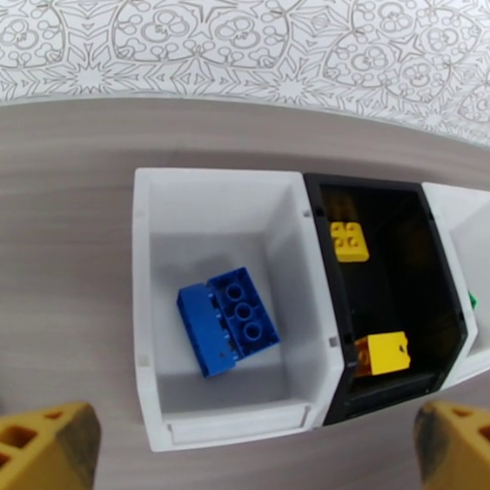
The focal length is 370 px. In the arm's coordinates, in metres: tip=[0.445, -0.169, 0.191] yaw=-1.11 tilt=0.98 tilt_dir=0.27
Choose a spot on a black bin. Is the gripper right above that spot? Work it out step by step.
Black bin: at (441, 286)
Spot straight below the gripper: (194, 427)
Offset right in the picture ~ 0.189 m
Offset up in the picture ~ 0.099 m
Picture right, in the arm's axes = (cos(yaw), sin(yaw)) = (cos(-1.11), sin(-1.11)) = (0.445, -0.896)
Picture up, in the arm's axes = (-sin(yaw), cos(yaw)) = (0.896, 0.445)
Move = offset right * picture right + offset up * picture up = 0.189 * (0.445, -0.896) + 0.099 * (0.896, 0.445) = (0.173, -0.125) m
New position = tip + move = (0.445, -0.169) + (0.173, -0.125) = (0.618, -0.294) m
Length of the move = sqrt(0.173**2 + (-0.125)**2) = 0.213 m
Lined up (within 0.02 m)? 0.213 >= 0.02, so no
